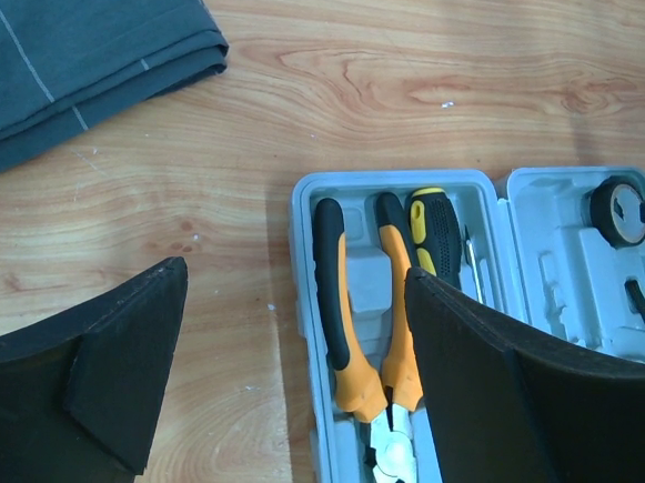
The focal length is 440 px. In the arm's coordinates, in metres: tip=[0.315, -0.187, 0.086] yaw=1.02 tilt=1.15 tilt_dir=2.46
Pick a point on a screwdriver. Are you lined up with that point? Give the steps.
Screwdriver: at (434, 219)
Going straight down, the gripper lands at: (253, 291)
Offset right in the image ≈ 0.087 m
Offset up in the image ≈ 0.039 m
Image right, in the arm's axes = (cos(yaw), sin(yaw)) = (cos(1.02), sin(1.02)) = (0.523, 0.852)
Image up, in the arm's axes = (-sin(yaw), cos(yaw)) = (-0.852, 0.523)
Move = offset right × image right + offset up × image up = 0.087 × (0.523, 0.852) + 0.039 × (-0.852, 0.523) = (0.012, 0.095) m
Target = tip + move = (0.315, -0.187) + (0.012, 0.095) = (0.327, -0.092) m
Length of the move = √(0.012² + 0.095²) = 0.096 m
Lined up (within 0.02 m)? 0.096 ≥ 0.02, so no
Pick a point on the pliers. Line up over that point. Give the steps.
Pliers: at (380, 405)
Going straight down, the gripper lands at: (253, 291)
Offset right in the image ≈ 0.057 m
Offset up in the image ≈ -0.052 m
Image right, in the arm's axes = (cos(yaw), sin(yaw)) = (cos(1.02), sin(1.02)) = (0.523, 0.852)
Image up, in the arm's axes = (-sin(yaw), cos(yaw)) = (-0.852, 0.523)
Move = offset right × image right + offset up × image up = 0.057 × (0.523, 0.852) + (-0.052) × (-0.852, 0.523) = (0.074, 0.021) m
Target = tip + move = (0.315, -0.187) + (0.074, 0.021) = (0.389, -0.166) m
Length of the move = √(0.074² + 0.021²) = 0.077 m
Lined up before moving (within 0.02 m)? 0.077 ≥ 0.02, so no
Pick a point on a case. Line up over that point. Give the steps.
Case: at (552, 274)
Going straight down, the gripper lands at: (253, 291)
Offset right in the image ≈ 0.183 m
Offset up in the image ≈ 0.019 m
Image right, in the arm's axes = (cos(yaw), sin(yaw)) = (cos(1.02), sin(1.02)) = (0.523, 0.852)
Image up, in the arm's axes = (-sin(yaw), cos(yaw)) = (-0.852, 0.523)
Move = offset right × image right + offset up × image up = 0.183 × (0.523, 0.852) + 0.019 × (-0.852, 0.523) = (0.080, 0.166) m
Target = tip + move = (0.315, -0.187) + (0.080, 0.166) = (0.395, -0.021) m
Length of the move = √(0.080² + 0.166²) = 0.184 m
Lined up before moving (within 0.02 m)? 0.184 ≥ 0.02, so no
